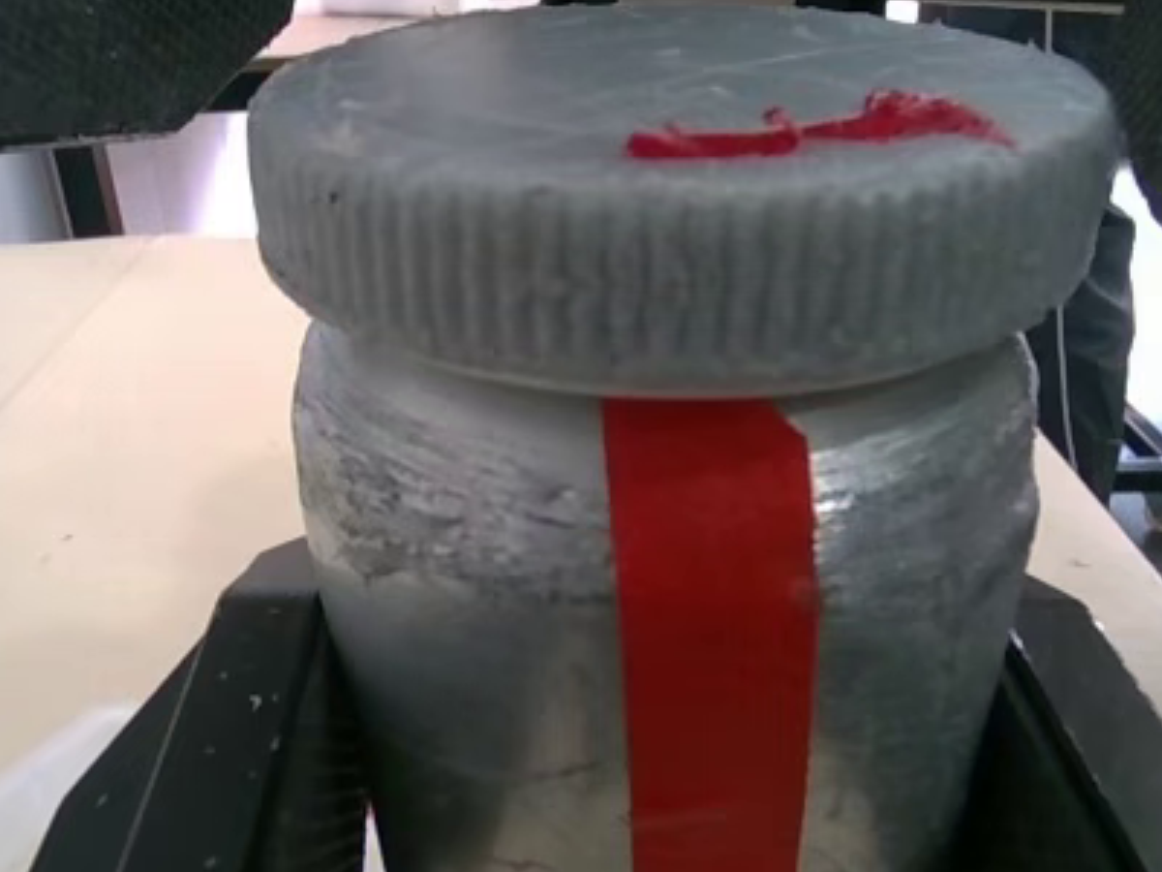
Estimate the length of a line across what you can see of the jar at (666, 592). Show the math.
Actual size ≈ 4.0 cm
Edge pixels: (323, 592), (1015, 592)
Size in the image = 1015 - 323 = 692 px
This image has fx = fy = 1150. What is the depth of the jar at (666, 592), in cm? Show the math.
Distance from the camera = focal length × actual size / size in the image = 1150 × 4.0 / 692 = 6.6 cm
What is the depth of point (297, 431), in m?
0.068
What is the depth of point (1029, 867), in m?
0.066
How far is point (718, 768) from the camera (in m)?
0.062
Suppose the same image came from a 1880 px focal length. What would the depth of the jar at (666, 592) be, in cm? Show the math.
Distance from the camera = focal length × actual size / size in the image = 1880 × 4.0 / 692 = 10.9 cm
